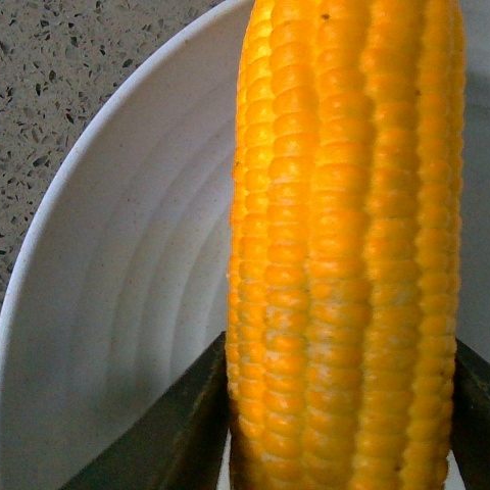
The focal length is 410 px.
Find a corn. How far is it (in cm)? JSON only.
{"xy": [345, 283], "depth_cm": 6.9}
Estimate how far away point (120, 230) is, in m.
0.10
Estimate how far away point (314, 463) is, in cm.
6.9
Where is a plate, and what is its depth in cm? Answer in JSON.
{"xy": [113, 301], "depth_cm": 10.0}
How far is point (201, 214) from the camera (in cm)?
10.8
